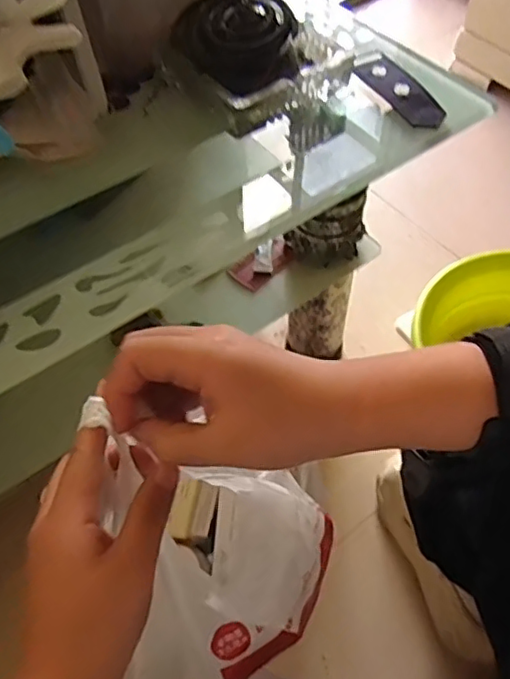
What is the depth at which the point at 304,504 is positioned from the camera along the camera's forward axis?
40.7 cm

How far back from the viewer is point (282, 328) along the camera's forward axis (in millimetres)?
941

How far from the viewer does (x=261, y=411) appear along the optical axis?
10.60 inches

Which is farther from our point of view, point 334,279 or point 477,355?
point 334,279

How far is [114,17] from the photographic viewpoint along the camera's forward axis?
575 millimetres

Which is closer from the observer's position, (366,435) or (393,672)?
(366,435)

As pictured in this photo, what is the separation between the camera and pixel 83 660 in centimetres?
26.3

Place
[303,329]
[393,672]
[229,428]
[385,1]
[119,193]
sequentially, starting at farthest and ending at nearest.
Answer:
[385,1] > [303,329] > [119,193] > [393,672] > [229,428]

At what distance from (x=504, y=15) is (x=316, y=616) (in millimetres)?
1151

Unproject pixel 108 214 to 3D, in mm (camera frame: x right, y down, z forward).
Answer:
(-182, -155, 763)

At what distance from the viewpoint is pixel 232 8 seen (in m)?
0.56

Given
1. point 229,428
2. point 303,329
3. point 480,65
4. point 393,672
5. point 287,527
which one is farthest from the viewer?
point 480,65

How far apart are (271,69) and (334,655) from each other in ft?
2.04

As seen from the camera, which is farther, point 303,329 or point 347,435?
point 303,329

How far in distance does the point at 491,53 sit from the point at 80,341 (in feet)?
3.78

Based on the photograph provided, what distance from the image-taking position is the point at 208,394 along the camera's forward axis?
270mm

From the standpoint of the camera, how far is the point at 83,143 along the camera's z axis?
554mm

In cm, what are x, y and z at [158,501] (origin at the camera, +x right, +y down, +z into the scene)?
(-4.9, 8.2, 30.3)

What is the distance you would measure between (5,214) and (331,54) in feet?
1.12

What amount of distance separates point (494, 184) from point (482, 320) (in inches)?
15.56

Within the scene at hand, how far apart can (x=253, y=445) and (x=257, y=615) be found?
0.15m

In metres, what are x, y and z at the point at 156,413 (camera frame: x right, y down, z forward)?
(-0.049, 0.037, 0.302)

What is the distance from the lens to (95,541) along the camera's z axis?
0.932ft
